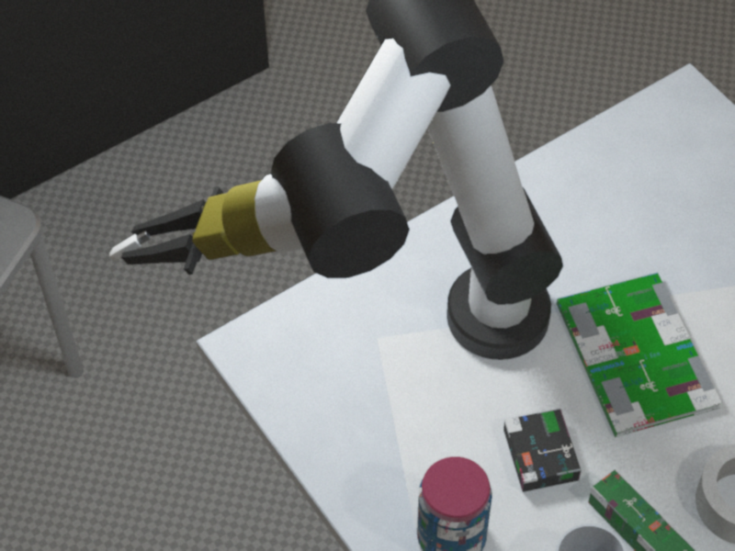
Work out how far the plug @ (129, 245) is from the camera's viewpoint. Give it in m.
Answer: 1.62 m
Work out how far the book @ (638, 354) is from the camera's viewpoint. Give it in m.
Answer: 1.97 m
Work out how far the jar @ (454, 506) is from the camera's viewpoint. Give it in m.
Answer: 1.73 m
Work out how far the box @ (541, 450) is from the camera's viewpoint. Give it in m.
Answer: 1.88 m
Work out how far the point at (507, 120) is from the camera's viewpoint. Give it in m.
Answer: 3.19 m
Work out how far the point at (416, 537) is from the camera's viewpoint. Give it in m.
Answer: 1.85 m
